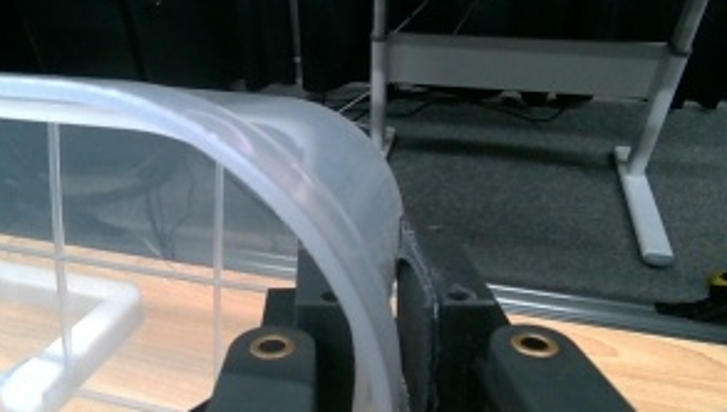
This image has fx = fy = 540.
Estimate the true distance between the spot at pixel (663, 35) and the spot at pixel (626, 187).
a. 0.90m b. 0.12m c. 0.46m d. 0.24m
c
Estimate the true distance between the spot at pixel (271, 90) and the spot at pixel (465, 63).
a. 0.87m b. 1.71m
a
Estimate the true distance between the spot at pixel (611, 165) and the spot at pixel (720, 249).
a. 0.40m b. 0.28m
a
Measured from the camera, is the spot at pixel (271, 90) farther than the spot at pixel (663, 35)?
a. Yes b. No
a
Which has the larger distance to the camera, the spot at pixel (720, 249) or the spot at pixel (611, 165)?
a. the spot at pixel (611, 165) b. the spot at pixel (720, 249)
a
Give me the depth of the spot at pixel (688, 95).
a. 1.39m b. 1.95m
b
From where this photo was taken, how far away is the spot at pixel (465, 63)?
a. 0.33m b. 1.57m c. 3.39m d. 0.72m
b
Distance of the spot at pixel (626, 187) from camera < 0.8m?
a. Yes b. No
b
